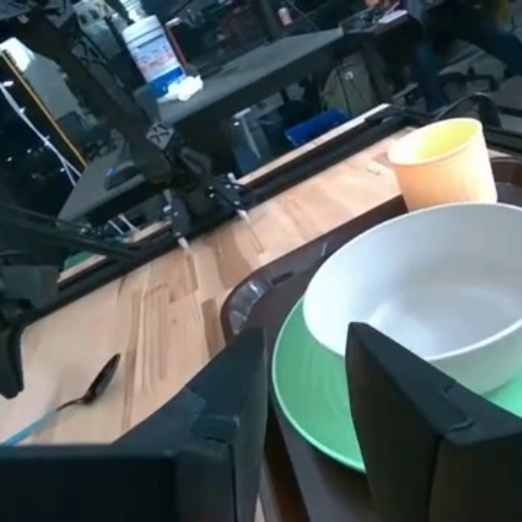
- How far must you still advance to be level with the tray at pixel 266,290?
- approximately 38.4 cm
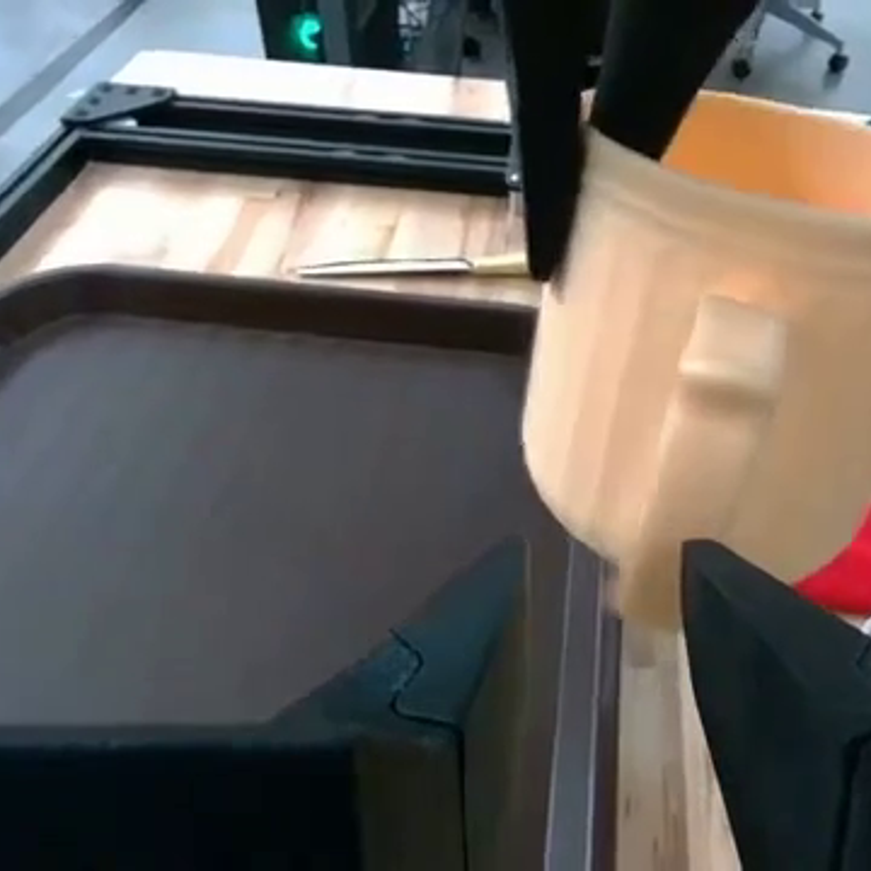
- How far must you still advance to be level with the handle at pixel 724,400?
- approximately 3.4 cm
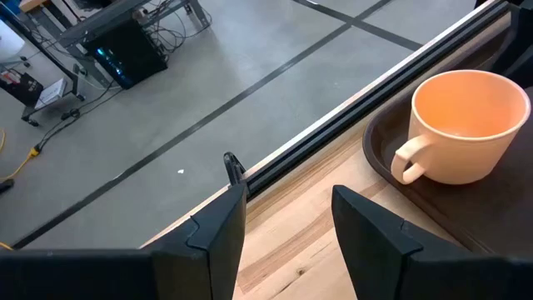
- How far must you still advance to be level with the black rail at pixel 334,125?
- approximately 27.0 cm
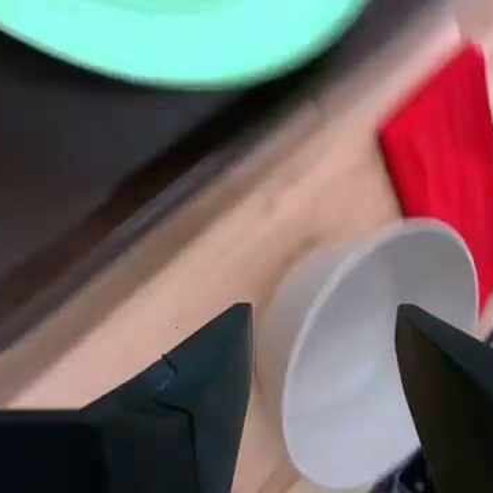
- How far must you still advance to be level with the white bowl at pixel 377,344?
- approximately 20.6 cm
